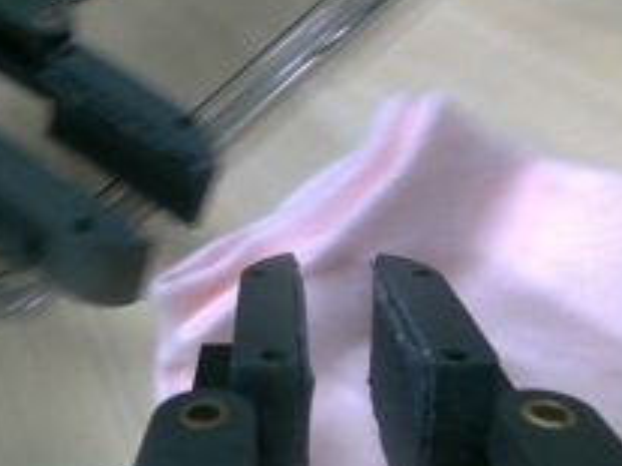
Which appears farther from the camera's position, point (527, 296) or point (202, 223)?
point (202, 223)

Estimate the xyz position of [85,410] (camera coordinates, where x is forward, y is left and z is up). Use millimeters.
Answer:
(159, 57, -45)

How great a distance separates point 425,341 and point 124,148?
0.268 ft

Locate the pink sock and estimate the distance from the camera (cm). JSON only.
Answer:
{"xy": [572, 272], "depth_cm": 9.8}

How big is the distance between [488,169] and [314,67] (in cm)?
9.2

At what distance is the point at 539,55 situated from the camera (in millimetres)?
159

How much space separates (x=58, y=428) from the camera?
16.0cm

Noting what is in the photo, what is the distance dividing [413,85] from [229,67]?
2.54 inches

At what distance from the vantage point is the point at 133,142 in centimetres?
12.6

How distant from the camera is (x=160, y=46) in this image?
0.230m

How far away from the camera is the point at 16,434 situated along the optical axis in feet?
0.539

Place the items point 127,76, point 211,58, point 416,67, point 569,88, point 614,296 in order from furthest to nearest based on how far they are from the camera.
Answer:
1. point 211,58
2. point 416,67
3. point 569,88
4. point 127,76
5. point 614,296

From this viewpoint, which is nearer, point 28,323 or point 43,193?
point 43,193

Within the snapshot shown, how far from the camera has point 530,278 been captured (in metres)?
0.099

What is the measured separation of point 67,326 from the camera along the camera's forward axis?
17.7 cm

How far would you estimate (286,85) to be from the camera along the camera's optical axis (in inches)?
7.48

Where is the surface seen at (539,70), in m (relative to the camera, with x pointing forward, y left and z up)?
(0.156, -0.053, 0.037)

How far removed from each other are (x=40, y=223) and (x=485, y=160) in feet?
0.243
